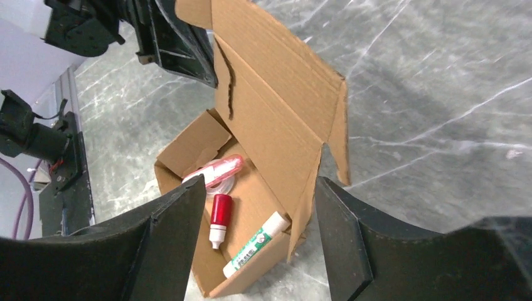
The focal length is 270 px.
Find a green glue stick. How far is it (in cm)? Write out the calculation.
Location: (268, 228)
Edges: (225, 275), (283, 217)
Apparent size = √((283 - 225)² + (275 - 217)²) = 82 px
Actual size ≈ 8.3 cm
Distance = focal length · actual size / apparent size = 270 · 8.3 / 82 = 27.3 cm
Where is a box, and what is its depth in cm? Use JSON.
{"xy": [278, 115], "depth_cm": 20.5}
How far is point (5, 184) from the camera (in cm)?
61.1
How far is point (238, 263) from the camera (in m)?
0.265
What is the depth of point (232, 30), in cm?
22.7
